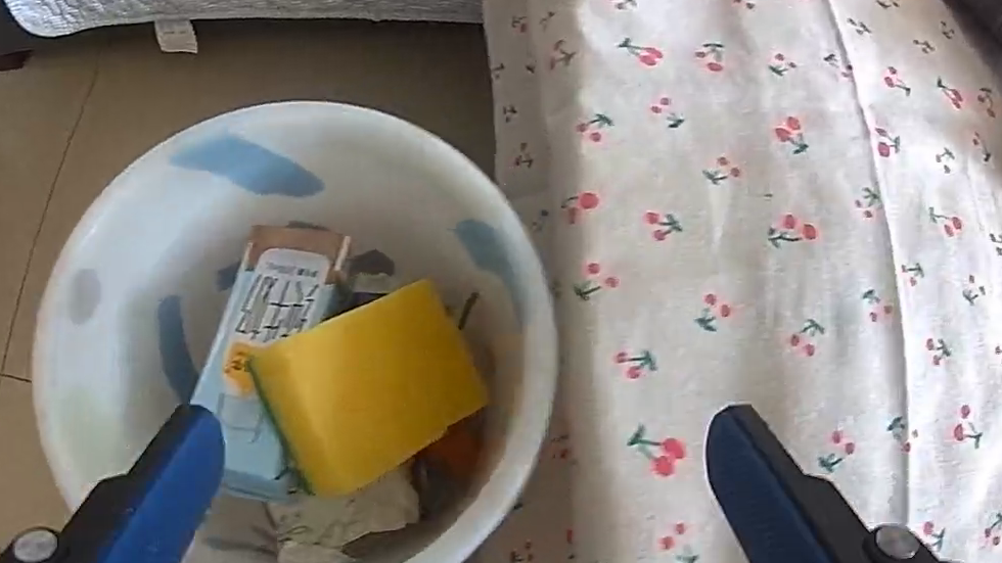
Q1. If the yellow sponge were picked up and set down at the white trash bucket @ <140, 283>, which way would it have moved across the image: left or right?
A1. left

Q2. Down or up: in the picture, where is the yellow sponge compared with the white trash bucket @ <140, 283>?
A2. down

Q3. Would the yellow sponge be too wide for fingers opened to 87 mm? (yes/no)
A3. No.

